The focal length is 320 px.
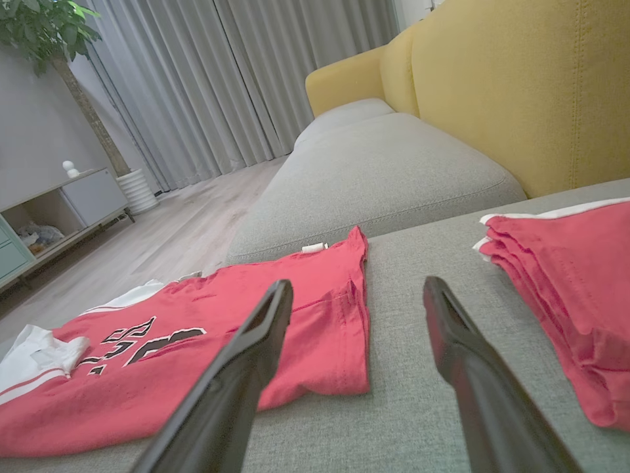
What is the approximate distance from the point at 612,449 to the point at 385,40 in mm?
3725

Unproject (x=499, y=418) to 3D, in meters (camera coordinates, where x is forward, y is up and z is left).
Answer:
(0.056, -0.035, -0.036)

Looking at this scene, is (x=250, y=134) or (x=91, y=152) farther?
(x=250, y=134)

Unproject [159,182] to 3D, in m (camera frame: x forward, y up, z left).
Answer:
(3.944, 0.603, 1.743)

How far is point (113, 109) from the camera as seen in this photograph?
364.5 centimetres

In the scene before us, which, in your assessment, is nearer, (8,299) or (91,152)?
(8,299)

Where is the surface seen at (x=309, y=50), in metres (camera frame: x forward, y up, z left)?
(3.305, 1.798, 0.044)

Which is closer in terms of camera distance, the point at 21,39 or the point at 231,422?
the point at 231,422

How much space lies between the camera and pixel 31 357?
0.328m

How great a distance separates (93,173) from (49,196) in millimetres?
358

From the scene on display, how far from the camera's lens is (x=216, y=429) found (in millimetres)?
62

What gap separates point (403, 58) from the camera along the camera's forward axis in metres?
1.467

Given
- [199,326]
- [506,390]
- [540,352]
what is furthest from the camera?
[199,326]

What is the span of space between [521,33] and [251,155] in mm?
3479

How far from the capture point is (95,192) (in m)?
2.635

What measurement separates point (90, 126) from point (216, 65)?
50.92 inches

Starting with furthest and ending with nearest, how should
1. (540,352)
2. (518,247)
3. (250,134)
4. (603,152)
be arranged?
1. (250,134)
2. (603,152)
3. (518,247)
4. (540,352)

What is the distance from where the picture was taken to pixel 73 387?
259 mm

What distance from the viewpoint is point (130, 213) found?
299.7cm

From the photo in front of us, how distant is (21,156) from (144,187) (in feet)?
2.907

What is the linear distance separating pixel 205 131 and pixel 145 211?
1.071 metres

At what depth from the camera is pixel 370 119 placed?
4.474 feet

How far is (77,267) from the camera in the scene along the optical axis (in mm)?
2261
